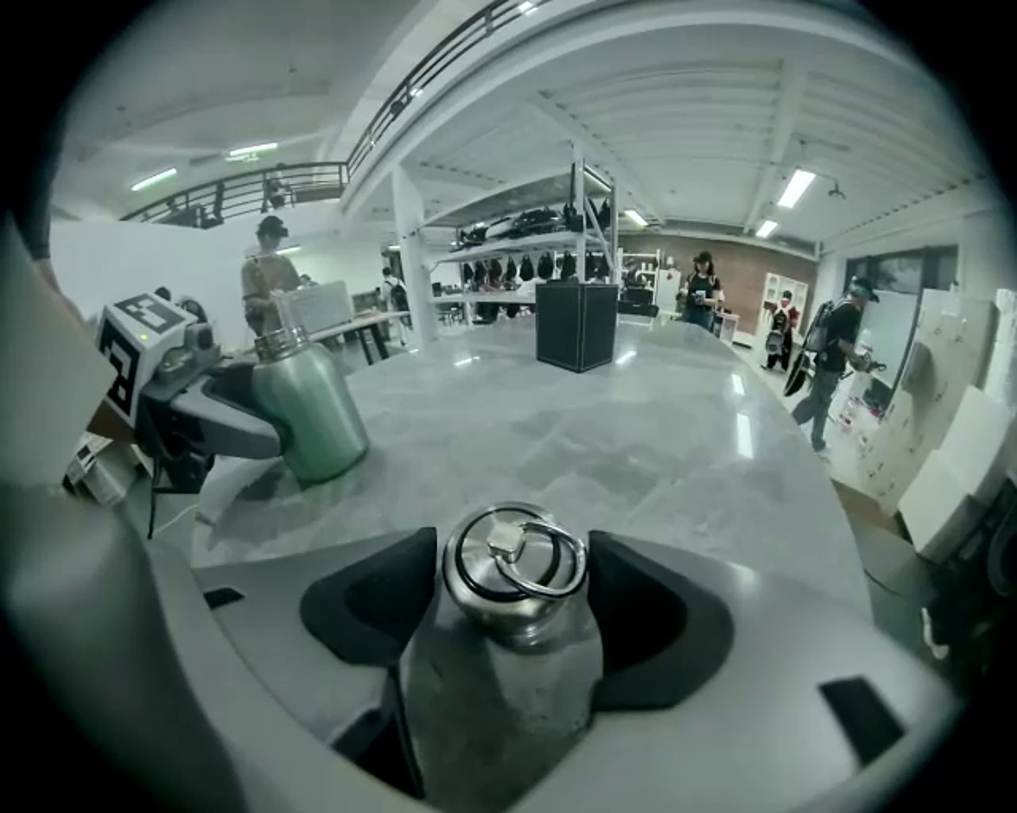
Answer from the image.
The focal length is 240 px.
Tell me the distance from the viewpoint to the black box.
Answer:
roughly 11.2 inches
I'm about to grab the black box. How wide is it?
Answer:
roughly 4.4 inches
